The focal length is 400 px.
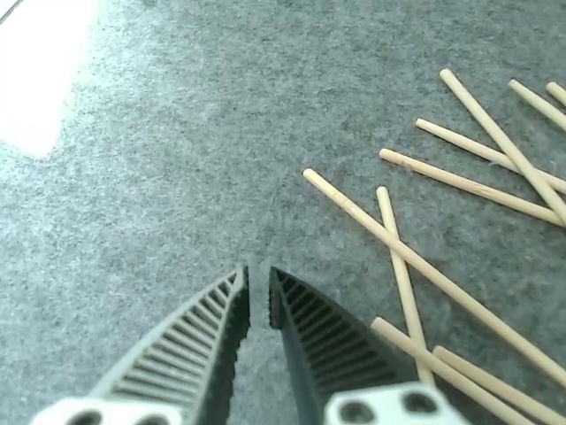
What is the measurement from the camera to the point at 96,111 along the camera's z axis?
0.765 feet

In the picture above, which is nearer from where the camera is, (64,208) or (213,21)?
(64,208)

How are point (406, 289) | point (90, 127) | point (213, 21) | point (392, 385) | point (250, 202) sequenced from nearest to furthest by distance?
point (392, 385)
point (406, 289)
point (250, 202)
point (90, 127)
point (213, 21)

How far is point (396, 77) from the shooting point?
0.781 ft

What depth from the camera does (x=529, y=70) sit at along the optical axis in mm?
238

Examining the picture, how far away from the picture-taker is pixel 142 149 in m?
0.22

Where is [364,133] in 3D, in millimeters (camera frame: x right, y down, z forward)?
(46, -44, 221)

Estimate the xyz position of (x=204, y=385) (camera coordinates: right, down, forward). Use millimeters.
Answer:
(-16, 37, 85)

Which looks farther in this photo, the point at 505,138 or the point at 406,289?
the point at 505,138

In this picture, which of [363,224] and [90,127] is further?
[90,127]

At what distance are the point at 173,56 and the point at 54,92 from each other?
0.07 meters

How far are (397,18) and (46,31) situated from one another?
23.0cm

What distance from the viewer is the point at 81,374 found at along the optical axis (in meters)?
0.17

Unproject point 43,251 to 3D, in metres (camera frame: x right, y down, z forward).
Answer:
(-0.116, 0.018, 0.195)

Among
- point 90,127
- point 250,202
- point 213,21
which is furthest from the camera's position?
point 213,21

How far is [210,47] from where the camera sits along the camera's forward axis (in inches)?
10.01

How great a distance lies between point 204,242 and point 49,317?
0.249ft

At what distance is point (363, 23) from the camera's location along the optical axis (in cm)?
25.9

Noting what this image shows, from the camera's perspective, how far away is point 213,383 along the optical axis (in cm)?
8.8

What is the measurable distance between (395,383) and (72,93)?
0.788ft

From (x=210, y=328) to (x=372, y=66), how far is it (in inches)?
7.72

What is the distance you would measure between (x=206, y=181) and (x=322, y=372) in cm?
14.1

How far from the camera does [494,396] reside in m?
0.16
